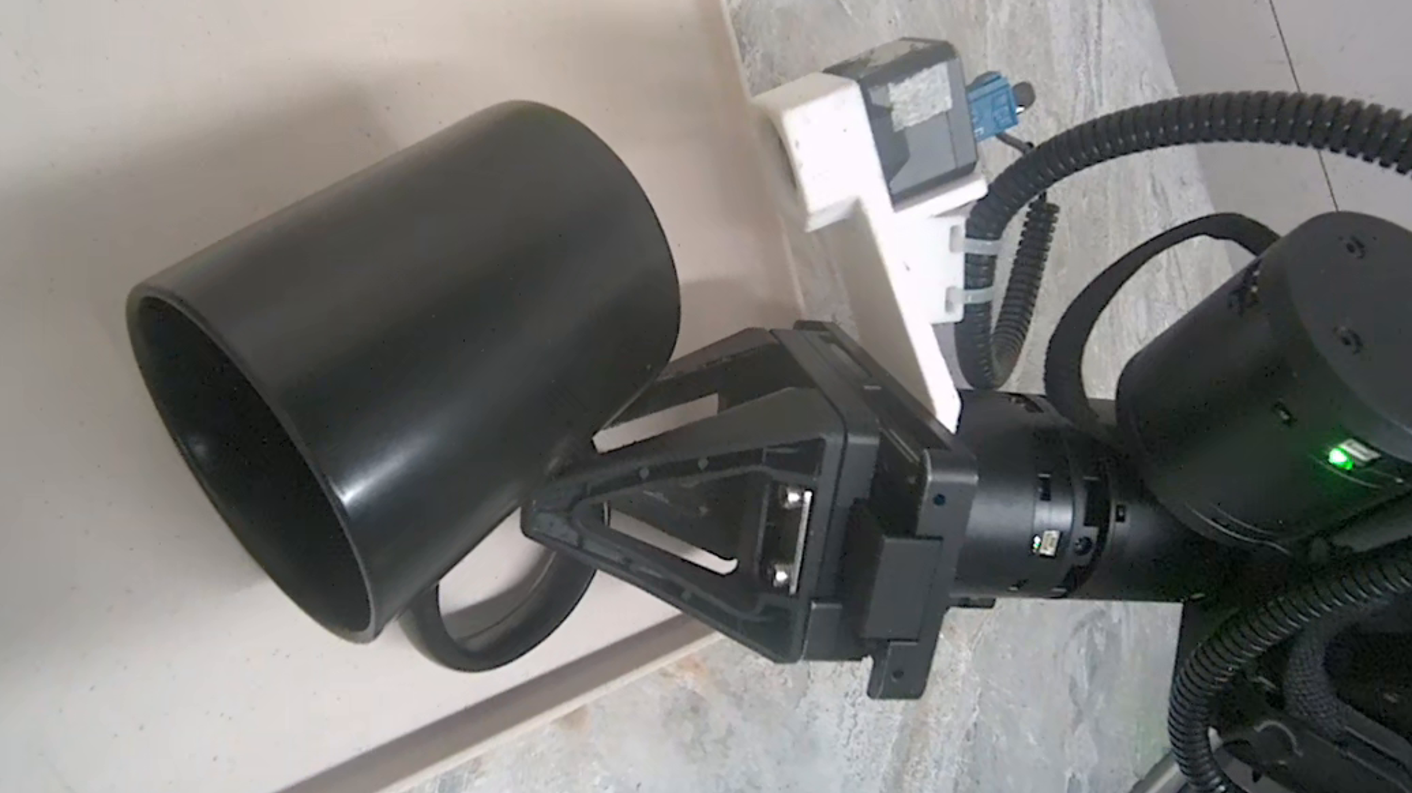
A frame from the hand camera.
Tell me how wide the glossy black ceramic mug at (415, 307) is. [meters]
Roughly 0.114m
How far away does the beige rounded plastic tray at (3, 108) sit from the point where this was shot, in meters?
Roughly 0.212m
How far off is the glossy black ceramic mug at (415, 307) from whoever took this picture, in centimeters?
Roughly 17.7cm
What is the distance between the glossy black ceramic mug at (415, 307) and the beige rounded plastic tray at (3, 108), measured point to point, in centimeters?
Roughly 11.8cm
